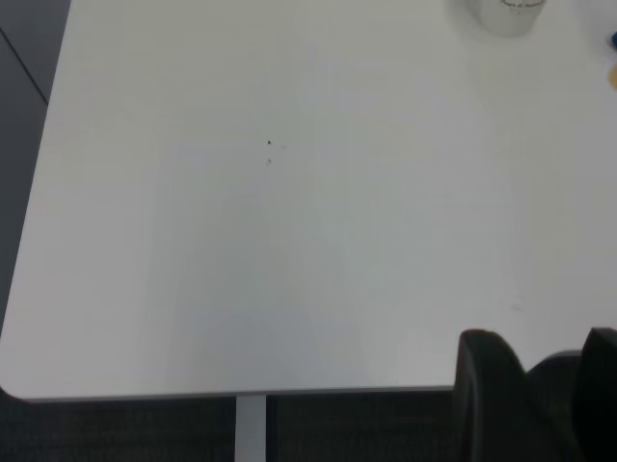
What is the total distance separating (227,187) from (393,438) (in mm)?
835

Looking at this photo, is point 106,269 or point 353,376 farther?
point 106,269

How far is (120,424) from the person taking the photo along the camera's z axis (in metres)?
1.235

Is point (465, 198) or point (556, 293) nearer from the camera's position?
point (556, 293)

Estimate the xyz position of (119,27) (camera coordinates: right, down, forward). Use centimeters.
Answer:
(-20.8, -22.5, 63.4)

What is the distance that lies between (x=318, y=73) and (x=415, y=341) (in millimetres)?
291

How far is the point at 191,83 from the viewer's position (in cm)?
59.8

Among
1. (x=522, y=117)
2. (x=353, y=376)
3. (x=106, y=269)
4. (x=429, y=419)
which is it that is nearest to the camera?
(x=353, y=376)

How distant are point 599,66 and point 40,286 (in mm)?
565

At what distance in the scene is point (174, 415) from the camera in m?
1.240

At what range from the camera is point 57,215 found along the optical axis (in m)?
0.532

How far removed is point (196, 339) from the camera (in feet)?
1.565

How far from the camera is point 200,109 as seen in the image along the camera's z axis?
58.2 centimetres

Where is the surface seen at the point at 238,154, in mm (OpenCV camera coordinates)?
(-72, -79, 558)

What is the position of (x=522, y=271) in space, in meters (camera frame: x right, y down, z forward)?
(0.174, 0.029, 0.498)

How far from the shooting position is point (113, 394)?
0.460 metres

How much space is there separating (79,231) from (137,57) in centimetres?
20.4

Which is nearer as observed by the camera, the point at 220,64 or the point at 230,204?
the point at 230,204

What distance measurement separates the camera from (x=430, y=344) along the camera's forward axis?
0.472 meters

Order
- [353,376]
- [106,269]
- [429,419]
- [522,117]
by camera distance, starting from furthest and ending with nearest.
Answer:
[429,419] → [522,117] → [106,269] → [353,376]

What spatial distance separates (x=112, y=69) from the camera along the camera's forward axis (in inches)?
23.92

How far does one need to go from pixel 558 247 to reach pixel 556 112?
0.483 feet

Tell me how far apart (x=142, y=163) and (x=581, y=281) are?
1.319 ft
